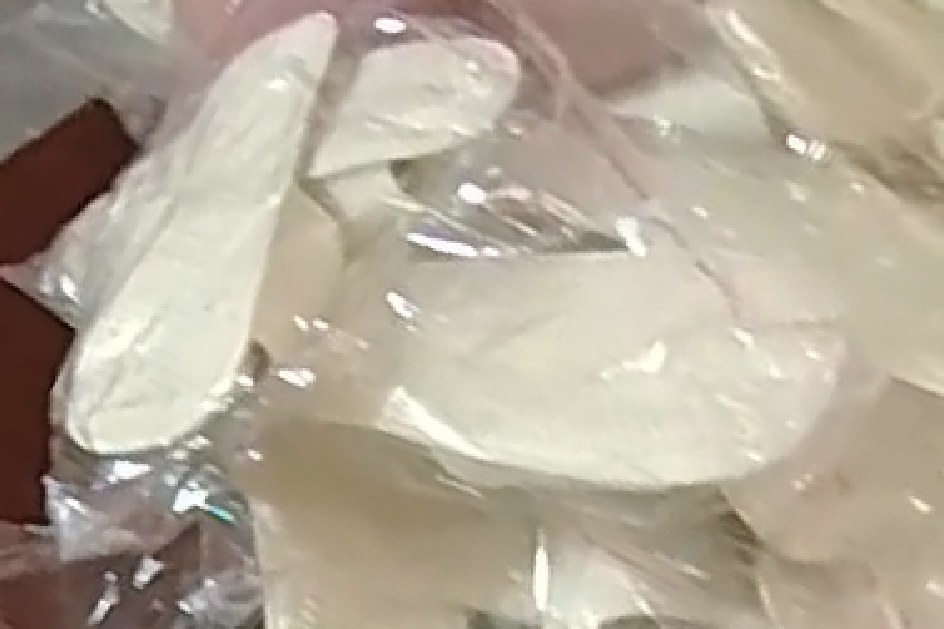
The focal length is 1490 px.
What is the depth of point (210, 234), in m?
0.590
